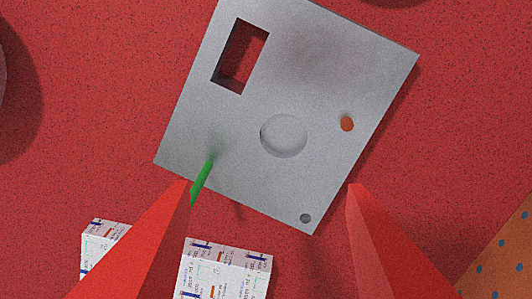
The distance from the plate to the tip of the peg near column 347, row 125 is 0.7 centimeters.
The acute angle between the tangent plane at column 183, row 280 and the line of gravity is 90 degrees.
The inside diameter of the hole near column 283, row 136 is 3.6 centimeters.
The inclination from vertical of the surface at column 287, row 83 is 90 degrees.
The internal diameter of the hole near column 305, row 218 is 0.9 centimeters.
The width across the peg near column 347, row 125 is 0.9 centimeters.
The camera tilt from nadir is 24 degrees.
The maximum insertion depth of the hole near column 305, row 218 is 0.9 centimeters.
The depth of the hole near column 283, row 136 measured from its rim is 0.9 centimeters.
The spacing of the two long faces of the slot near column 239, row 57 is 2.5 centimeters.
